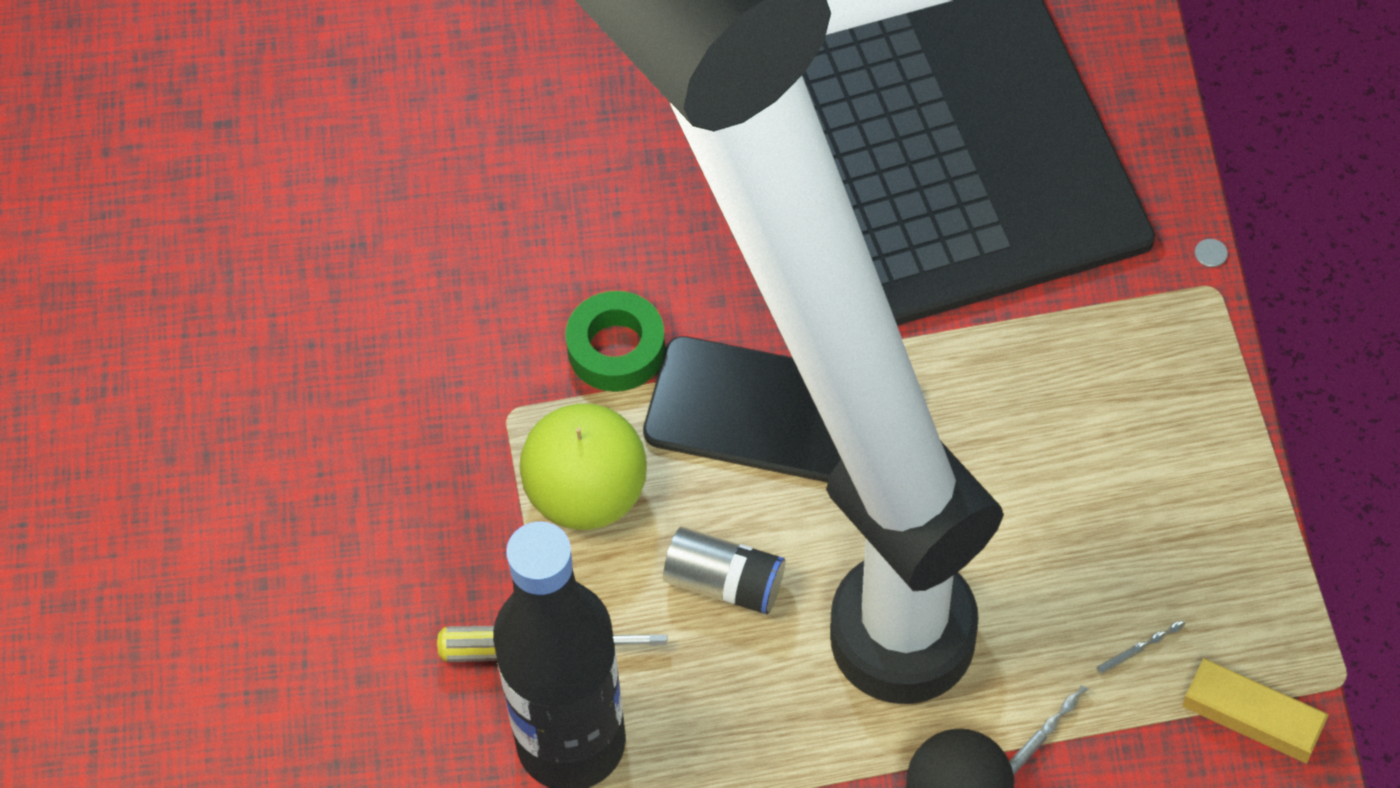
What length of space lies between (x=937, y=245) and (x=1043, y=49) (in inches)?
6.27

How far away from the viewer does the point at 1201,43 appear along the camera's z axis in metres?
2.790

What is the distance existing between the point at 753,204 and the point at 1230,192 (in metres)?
1.748

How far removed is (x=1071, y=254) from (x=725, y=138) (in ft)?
2.336

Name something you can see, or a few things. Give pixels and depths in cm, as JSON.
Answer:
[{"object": "battery", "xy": [723, 570], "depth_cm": 154.1}, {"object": "laptop", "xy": [972, 154], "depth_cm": 169.6}]

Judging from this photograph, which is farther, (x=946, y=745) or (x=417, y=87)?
(x=417, y=87)

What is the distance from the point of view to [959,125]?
170.7cm

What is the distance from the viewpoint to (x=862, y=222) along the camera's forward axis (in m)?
1.673

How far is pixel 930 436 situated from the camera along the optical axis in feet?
4.273

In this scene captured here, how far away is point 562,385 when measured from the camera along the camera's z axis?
1638mm

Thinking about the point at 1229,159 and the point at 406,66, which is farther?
the point at 1229,159

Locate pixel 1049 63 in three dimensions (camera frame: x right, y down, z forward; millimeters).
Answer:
(215, -203, 1728)

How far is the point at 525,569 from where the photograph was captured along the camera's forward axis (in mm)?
1322

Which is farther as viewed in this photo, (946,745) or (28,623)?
(28,623)

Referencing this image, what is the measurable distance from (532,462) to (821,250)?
50.2 centimetres

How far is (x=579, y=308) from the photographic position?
1640 mm

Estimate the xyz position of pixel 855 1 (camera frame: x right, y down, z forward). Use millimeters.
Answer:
(53, -133, 953)

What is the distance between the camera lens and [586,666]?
1391mm
